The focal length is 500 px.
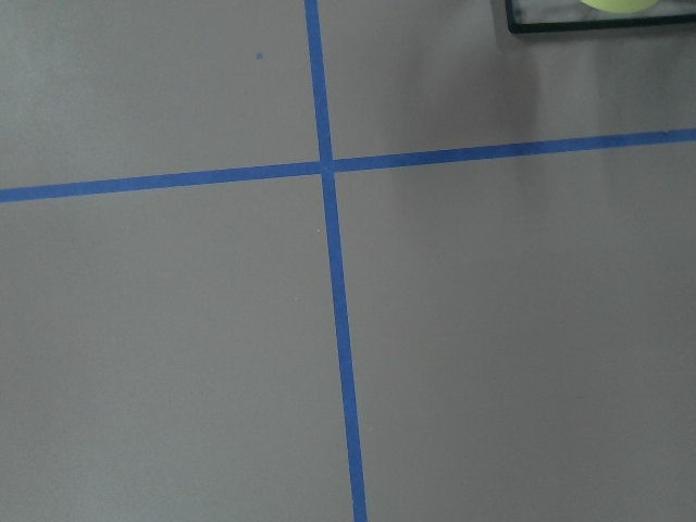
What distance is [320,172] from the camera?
39.7 centimetres

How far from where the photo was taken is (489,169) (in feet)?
1.310

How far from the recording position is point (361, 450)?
39.1 cm

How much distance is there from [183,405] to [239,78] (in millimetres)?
259

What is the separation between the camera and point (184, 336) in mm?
391

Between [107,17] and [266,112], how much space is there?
0.148 m

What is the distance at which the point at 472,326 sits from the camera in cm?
39.5

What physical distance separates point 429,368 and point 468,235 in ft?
0.356

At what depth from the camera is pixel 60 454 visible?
0.388m

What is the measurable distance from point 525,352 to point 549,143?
16.7 cm

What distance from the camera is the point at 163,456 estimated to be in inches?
15.30

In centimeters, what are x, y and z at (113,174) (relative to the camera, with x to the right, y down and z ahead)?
(-18.3, -6.9, 39.5)

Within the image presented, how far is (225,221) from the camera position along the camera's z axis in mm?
395

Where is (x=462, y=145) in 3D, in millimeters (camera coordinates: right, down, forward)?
(91, -93, 400)

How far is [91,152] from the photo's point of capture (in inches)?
15.56

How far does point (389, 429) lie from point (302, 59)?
0.298 m

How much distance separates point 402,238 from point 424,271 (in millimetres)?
31

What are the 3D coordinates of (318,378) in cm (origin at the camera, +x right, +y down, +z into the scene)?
(-2.3, 9.0, 39.2)
